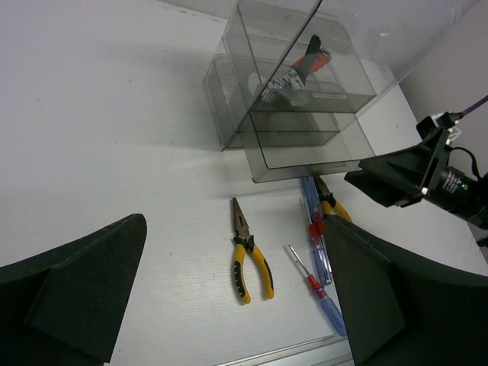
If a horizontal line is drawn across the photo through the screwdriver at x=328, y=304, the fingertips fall above it.
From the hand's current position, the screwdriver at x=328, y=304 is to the right.
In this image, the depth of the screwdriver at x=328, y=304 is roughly 461 mm.
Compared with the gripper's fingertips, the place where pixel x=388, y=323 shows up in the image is lower.
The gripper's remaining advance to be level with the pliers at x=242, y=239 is 141 mm.
